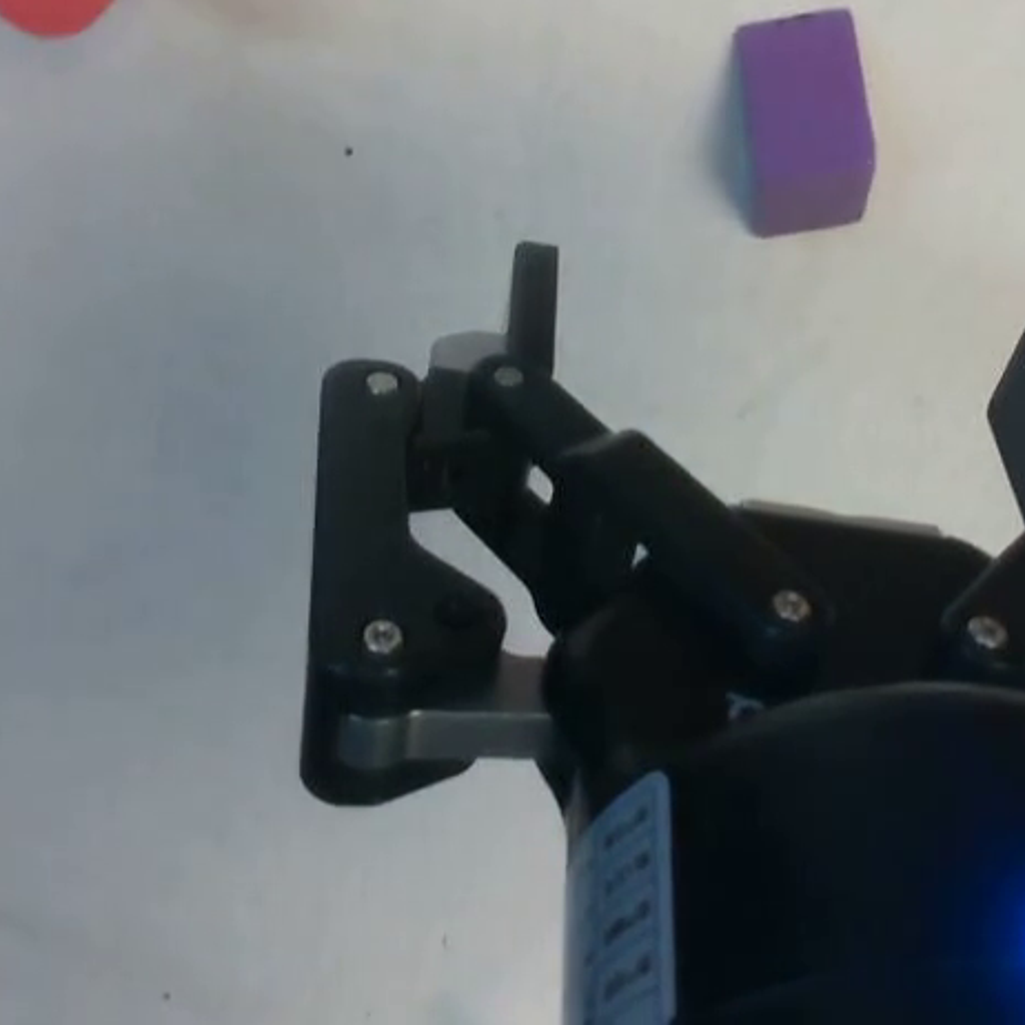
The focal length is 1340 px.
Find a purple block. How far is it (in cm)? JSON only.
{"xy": [802, 80], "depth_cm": 32.8}
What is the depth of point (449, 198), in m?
0.36
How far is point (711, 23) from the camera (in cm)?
33.4
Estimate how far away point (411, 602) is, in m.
0.15
